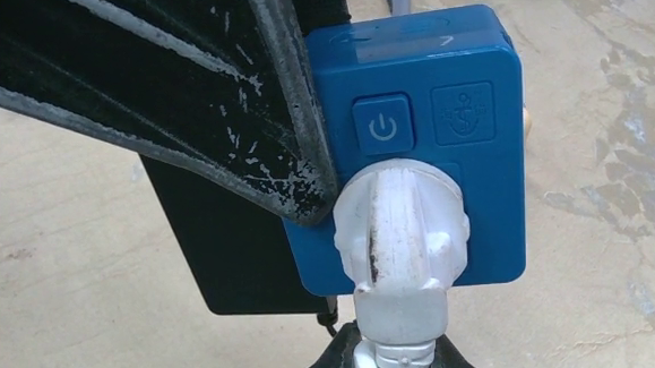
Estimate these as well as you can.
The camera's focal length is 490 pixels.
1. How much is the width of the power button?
1.1 centimeters
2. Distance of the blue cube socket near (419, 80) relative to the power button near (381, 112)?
1.0 centimeters
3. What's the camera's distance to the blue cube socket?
10.0 centimeters
